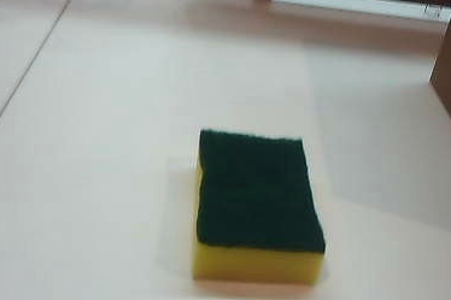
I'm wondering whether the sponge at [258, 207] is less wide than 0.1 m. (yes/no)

Yes.

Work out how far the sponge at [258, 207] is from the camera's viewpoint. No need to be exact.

12 in.

